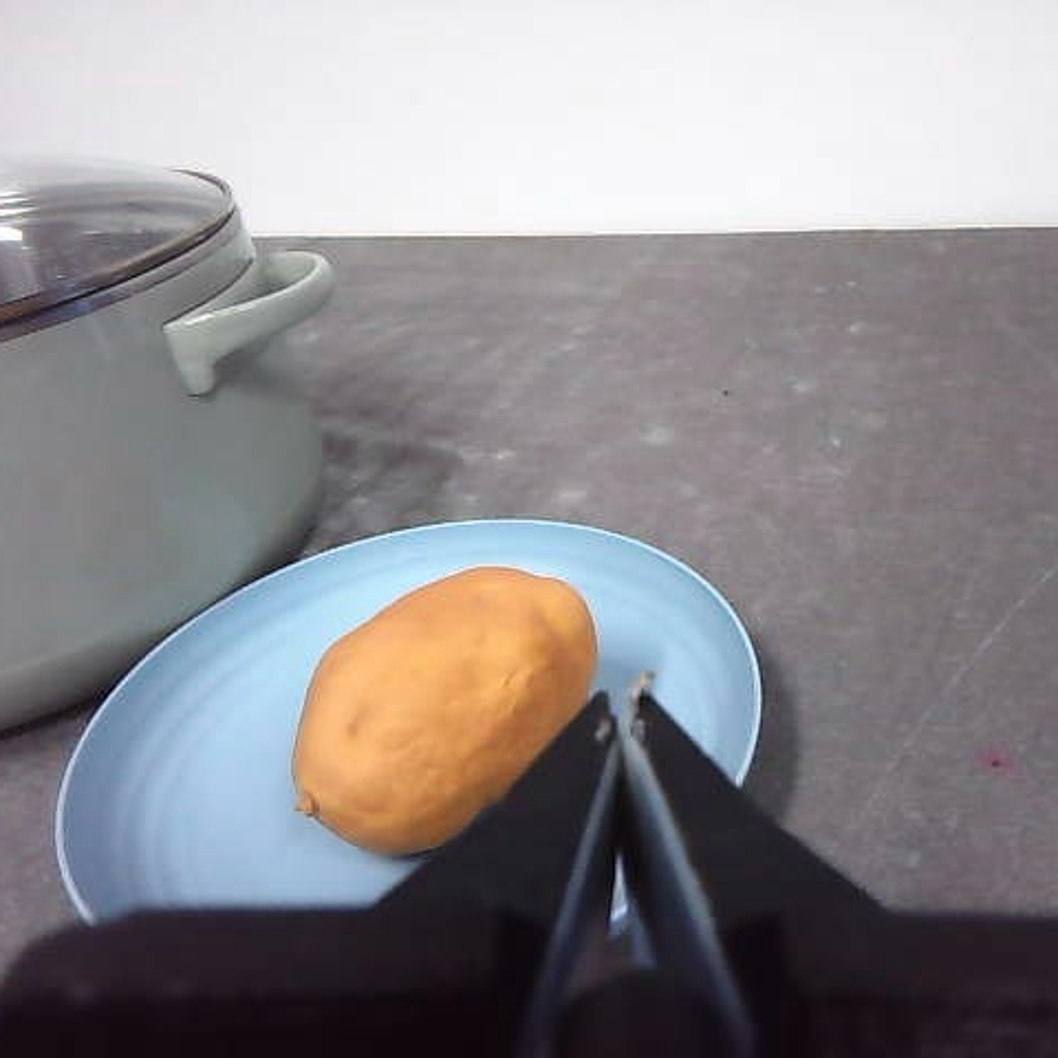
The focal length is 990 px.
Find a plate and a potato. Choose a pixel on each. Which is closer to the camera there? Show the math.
Plate: at (175, 816), depth: about 28.8 cm
Potato: at (435, 704), depth: about 25.3 cm
Comparison: 25.3 < 28.8
Answer: potato
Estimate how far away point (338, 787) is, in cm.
24.8
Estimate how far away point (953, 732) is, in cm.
29.6
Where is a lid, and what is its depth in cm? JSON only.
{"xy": [3, 236], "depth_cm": 42.6}
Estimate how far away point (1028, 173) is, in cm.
68.3
